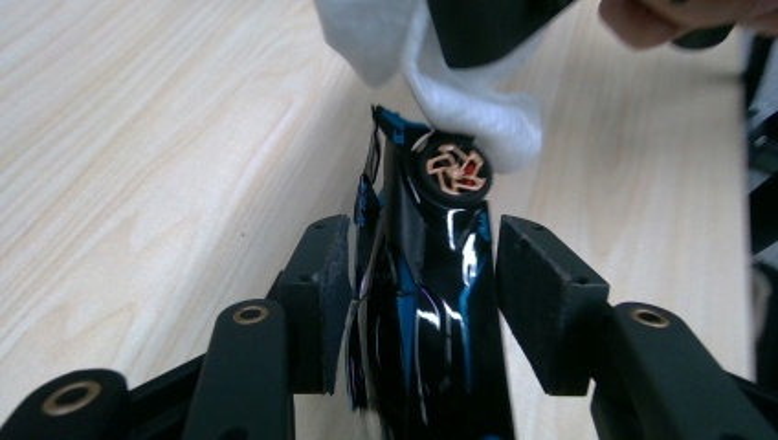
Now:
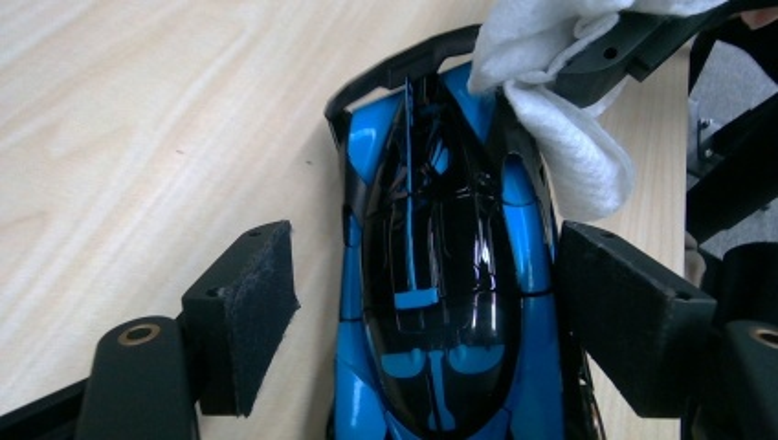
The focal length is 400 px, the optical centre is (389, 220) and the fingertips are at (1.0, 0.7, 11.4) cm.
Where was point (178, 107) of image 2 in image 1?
[239, 188]
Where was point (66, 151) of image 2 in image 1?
[146, 241]
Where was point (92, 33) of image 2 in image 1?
[157, 123]
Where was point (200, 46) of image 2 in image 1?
[254, 124]
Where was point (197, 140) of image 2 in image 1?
[258, 221]
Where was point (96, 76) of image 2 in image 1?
[164, 164]
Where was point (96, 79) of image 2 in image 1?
[165, 168]
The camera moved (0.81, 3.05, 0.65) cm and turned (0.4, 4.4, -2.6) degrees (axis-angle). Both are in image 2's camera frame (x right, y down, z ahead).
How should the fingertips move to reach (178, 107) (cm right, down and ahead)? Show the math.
Same point in image 1: (239, 188)
Lens distortion: small
With the camera's turn undone = (239, 188) rotated by (-0.4, -4.4, 2.6) degrees = (205, 182)
Parallax in y = 182 - 107 = 75 px
Pixels from centre = 182 - 220 = -38 px
Depth = (focal length × move down - pixels from centre × move ahead) / parallax = (400 × 3.05 - (-38) × 0.65) / 75 = (1220 - (-24.7)) / 75 = 1244.7 / 75 = 16.6 cm
Right of the camera = (x - centre x) × depth / focal length = (178 - 389) × 16.6 / 400 = -8.8 cm
Down from the camera = (y - centre y) × depth / focal length = (107 - 220) × 16.6 / 400 = -4.7 cm
Offset = (right, down, depth) - fingertips = (-8.8, -4.7, 16.6) - (1.0, 0.7, 11.4) = (-9.8, -5.4, 5.2) cm
Would closing now pinch that exact spot? no
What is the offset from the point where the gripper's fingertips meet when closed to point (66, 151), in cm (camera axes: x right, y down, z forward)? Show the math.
Same point in image 1: (146, 241)
Lens distortion: small
With the camera's turn undone = (146, 241) rotated by (-0.4, -4.4, 2.6) degrees = (101, 233)
Parallax in y = 233 - 151 = 82 px
Pixels from centre = 233 - 220 = 13 px
Depth = (focal length × move down - pixels from centre × move ahead) / parallax = (400 × 3.05 - 13 × 0.65) / 82 = (1220 - 8.45) / 82 = 1211.55 / 82 = 14.8 cm
Right of the camera ≈ -12.1 cm
Down from the camera ≈ -2.6 cm
Offset = (right, down, depth) - fingertips = (-12.1, -2.6, 14.8) - (1.0, 0.7, 11.4) = (-13.1, -3.3, 3.4) cm
Would closing now pinch that exact spot? no
